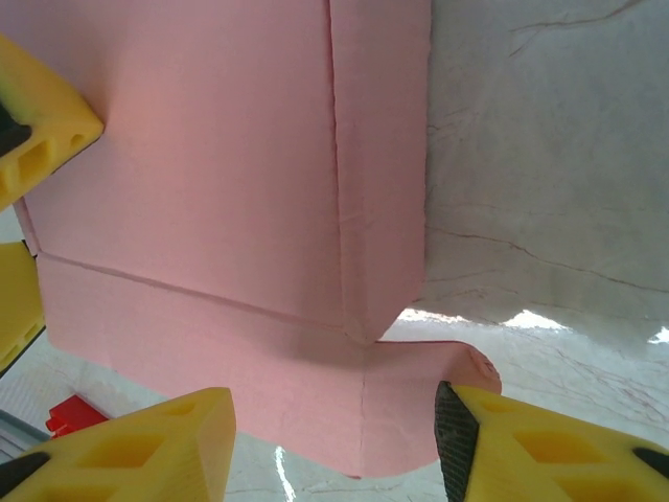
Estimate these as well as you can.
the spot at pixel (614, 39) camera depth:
83 millimetres
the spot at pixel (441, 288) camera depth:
122 millimetres
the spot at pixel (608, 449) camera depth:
61 millimetres
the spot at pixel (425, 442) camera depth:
98 millimetres
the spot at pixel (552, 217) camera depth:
100 millimetres
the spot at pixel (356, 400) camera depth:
96 millimetres
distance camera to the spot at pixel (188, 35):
91 millimetres
